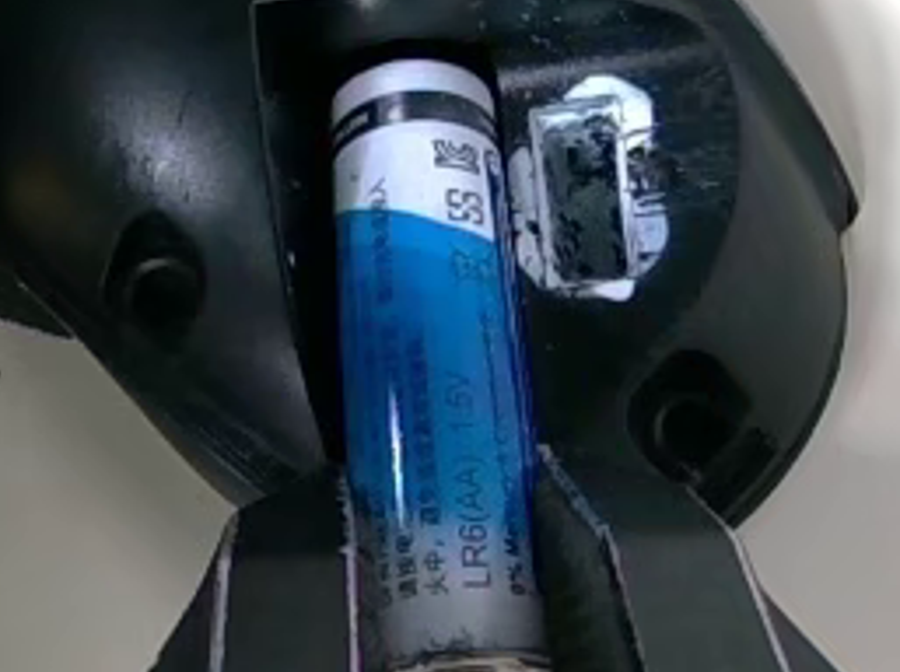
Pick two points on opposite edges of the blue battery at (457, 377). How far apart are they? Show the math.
Physical size ≈ 1.3 cm
Edges: (342, 385), (524, 373)
Size in the image = sqrt((524 - 342)^2 + (385 - 373)^2) = 182 px
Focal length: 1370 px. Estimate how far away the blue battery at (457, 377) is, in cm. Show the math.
Distance from the camera = focal length * physical size / size in the image = 1370 * 1.3 / 182 = 9.8 cm
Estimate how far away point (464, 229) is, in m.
0.101
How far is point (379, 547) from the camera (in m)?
0.093
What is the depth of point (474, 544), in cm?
9.2
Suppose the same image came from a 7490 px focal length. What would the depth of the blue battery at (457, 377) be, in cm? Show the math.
Distance from the camera = focal length * physical size / size in the image = 7490 * 1.3 / 182 = 53.5 cm
